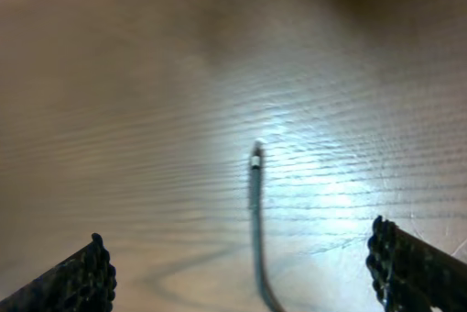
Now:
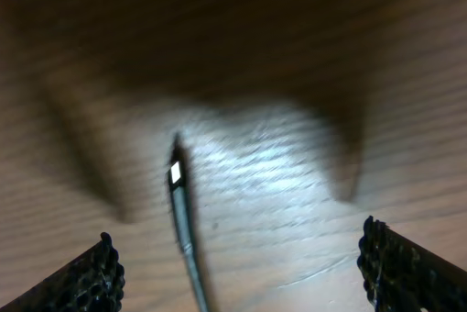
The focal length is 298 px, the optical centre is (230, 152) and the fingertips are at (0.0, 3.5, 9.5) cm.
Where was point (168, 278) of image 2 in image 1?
[236, 233]
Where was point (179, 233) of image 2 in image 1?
[250, 201]
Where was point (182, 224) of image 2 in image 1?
[253, 196]
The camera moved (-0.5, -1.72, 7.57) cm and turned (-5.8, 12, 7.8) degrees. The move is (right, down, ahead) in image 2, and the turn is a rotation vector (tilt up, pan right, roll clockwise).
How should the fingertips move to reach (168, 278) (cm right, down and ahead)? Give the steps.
In image 1: (236, 233)
Lens distortion: small
Corrected for the turn = (236, 233) rotated by (5.8, -12, -7.8) degrees = (183, 205)
Parallax in y = 205 - 278 = -73 px
Pixels from centre = 205 - 152 = 53 px
Depth = (focal length × move down - pixels from centre × move ahead) / parallax = (298 × (-1.72) - 53 × 7.57) / (-73) = (-512.56 - 401.21) / (-73) = -913.77 / (-73) = 12.5 cm
Right of the camera = (x - centre x) × depth / focal length = (168 - 230) × 12.5 / 298 = -2.6 cm
Down from the camera = (y - centre y) × depth / focal length = (278 - 152) × 12.5 / 298 = 5.3 cm
From the fingertips = (right, down, depth) - fingertips = (-2.6, 5.3, 12.5) - (0.0, 3.5, 9.5) = (-2.6, 1.8, 3.0) cm
Between the fingers? no
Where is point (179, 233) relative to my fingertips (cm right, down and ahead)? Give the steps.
In image 1: (250, 201)
Lens distortion: small
Corrected for the turn = (250, 201) rotated by (5.8, -12, -7.8) degrees = (192, 172)
Parallax in y = 172 - 233 = -61 px
Pixels from centre = 172 - 152 = 20 px
Depth = (focal length × move down - pixels from centre × move ahead) / parallax = (298 × (-1.72) - 20 × 7.57) / (-61) = (-512.56 - 151.4) / (-61) = -663.96 / (-61) = 10.9 cm
Right of the camera = (x - centre x) × depth / focal length = (179 - 230) × 10.9 / 298 = -1.9 cm
Down from the camera = (y - centre y) × depth / focal length = (233 - 152) × 10.9 / 298 = 3.0 cm
From the fingertips = (right, down, depth) - fingertips = (-1.9, 3.0, 10.9) - (0.0, 3.5, 9.5) = (-1.9, -0.5, 1.4) cm
Between the fingers? maybe
